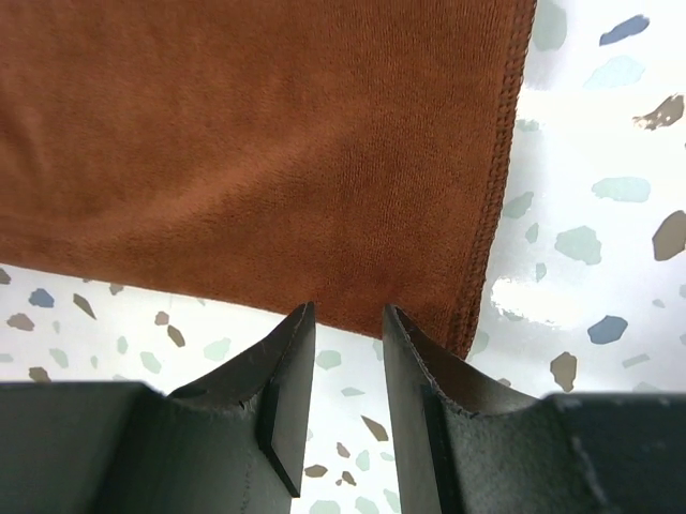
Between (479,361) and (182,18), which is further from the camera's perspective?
(479,361)

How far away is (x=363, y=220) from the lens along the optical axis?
0.561 ft

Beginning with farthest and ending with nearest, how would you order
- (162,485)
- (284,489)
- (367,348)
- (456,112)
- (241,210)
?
(367,348) → (241,210) → (456,112) → (284,489) → (162,485)

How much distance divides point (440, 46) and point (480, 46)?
0.014m

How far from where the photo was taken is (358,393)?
0.712ft

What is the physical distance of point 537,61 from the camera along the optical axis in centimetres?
16.1

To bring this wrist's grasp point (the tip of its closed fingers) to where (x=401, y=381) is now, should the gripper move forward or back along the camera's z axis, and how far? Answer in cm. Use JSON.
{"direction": "back", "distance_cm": 5.4}

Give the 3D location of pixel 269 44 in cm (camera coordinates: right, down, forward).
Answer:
(-3.2, -8.6, 16.3)

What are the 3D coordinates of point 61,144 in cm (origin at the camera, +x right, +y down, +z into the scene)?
(-13.9, -5.7, 19.9)

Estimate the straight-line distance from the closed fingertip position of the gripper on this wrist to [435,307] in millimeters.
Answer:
43

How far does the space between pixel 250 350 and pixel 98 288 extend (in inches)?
7.30

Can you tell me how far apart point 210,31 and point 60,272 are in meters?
0.139

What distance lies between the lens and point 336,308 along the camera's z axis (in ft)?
0.608

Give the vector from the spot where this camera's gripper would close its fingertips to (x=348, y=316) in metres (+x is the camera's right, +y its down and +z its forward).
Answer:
(0.000, 0.005, 0.035)

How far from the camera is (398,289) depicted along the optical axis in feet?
0.577

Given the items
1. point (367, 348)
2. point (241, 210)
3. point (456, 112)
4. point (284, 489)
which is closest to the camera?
point (284, 489)

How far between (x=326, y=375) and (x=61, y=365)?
0.174 meters

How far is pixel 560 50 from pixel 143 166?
0.182 meters

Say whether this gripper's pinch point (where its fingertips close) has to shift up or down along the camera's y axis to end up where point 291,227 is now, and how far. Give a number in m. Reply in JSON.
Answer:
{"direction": "up", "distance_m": 0.033}

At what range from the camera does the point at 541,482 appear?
34mm

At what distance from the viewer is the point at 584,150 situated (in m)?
0.165

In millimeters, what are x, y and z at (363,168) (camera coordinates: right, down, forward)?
(5, -37, 165)

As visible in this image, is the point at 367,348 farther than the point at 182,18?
Yes

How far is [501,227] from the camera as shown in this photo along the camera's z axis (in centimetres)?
18.0

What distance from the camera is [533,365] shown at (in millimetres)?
192

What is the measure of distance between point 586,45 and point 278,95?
0.391ft

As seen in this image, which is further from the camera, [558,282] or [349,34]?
[558,282]
